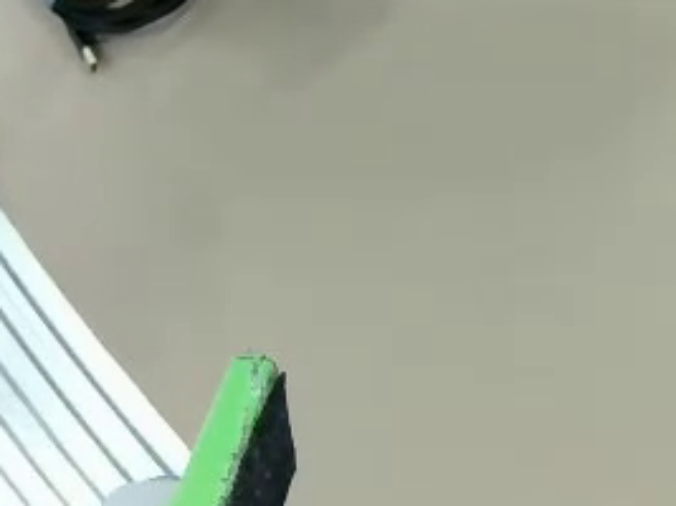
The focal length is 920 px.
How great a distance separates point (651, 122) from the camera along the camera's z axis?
50.2 centimetres

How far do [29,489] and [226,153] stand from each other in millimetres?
357

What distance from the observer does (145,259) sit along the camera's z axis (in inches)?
21.77

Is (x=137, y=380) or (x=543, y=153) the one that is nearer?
(x=543, y=153)

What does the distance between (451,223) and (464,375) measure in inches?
3.43

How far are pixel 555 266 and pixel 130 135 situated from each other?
0.271m

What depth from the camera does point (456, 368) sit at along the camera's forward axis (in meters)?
0.514

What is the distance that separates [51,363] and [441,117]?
1.270ft

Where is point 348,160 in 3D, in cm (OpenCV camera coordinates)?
(0.6, -5.4, 53.4)

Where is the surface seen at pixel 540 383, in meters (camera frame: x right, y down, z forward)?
(0.112, 0.075, 0.505)

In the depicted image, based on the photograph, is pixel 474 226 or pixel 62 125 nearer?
pixel 474 226

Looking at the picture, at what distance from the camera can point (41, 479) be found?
71.0 centimetres

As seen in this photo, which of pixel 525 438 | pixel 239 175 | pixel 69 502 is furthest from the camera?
pixel 69 502

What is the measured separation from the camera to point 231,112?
550 mm

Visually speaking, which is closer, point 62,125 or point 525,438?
point 525,438

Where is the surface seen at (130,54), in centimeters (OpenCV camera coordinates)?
(-13.5, -12.3, 56.6)

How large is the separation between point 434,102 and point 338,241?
0.324 feet

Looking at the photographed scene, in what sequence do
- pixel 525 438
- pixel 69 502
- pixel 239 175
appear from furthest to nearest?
1. pixel 69 502
2. pixel 239 175
3. pixel 525 438

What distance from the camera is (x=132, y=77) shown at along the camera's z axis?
0.564 meters

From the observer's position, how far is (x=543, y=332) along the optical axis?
50.6cm

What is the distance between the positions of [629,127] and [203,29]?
26.7cm

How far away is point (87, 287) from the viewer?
0.558 meters

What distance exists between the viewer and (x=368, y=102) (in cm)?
53.5
